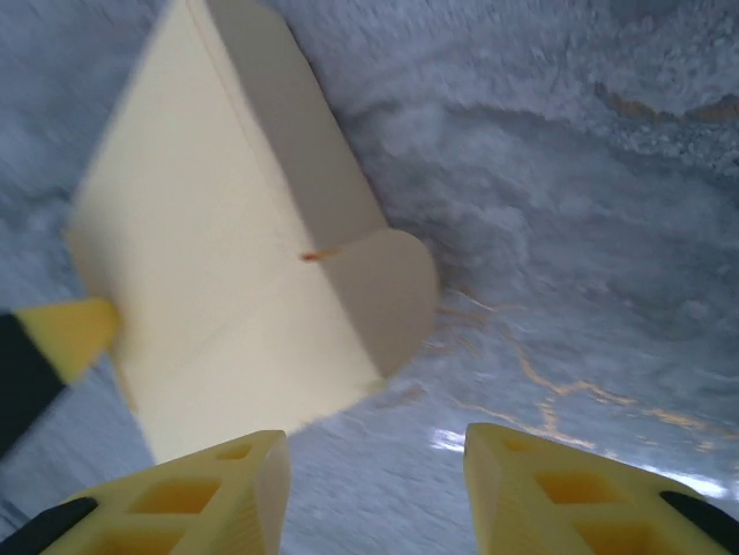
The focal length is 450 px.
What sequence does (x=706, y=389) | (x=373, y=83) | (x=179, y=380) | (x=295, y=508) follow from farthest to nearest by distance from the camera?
(x=295, y=508) > (x=179, y=380) > (x=373, y=83) > (x=706, y=389)

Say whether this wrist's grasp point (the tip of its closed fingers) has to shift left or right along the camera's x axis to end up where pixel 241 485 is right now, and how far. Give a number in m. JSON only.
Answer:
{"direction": "left", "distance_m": 0.021}

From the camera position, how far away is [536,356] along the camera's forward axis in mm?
130

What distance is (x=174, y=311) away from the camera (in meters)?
0.170

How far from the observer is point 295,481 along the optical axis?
8.14 inches

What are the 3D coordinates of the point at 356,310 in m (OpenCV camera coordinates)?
(-0.004, 0.009, 0.120)

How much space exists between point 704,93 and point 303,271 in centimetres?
10.4

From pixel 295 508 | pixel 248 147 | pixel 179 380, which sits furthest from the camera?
pixel 295 508

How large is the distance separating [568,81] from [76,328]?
197 millimetres

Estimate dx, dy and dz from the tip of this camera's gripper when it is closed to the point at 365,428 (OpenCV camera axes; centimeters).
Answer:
(-0.3, 2.3, 8.2)

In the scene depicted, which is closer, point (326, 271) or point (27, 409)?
point (326, 271)

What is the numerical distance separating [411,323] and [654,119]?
0.259ft

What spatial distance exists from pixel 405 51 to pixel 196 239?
0.304 feet

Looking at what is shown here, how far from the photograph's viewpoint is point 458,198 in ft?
0.453

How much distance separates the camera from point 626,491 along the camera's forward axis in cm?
6.3

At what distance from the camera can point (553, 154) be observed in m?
0.120

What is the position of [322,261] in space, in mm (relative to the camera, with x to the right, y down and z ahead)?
(-13, -4, 121)

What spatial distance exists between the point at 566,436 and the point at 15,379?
0.627 ft

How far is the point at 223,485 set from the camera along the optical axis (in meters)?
0.068

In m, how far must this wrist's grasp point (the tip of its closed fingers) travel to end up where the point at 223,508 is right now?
0.039

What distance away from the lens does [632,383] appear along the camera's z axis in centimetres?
11.5

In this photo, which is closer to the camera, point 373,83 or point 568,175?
point 568,175

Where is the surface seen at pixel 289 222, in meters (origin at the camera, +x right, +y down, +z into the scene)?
(-0.023, -0.015, 0.125)

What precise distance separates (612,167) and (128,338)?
19.6 cm

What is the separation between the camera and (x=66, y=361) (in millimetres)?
176

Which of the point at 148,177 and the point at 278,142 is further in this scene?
the point at 148,177

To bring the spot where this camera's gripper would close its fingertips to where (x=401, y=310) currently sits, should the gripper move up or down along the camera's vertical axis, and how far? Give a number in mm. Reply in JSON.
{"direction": "up", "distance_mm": 26}
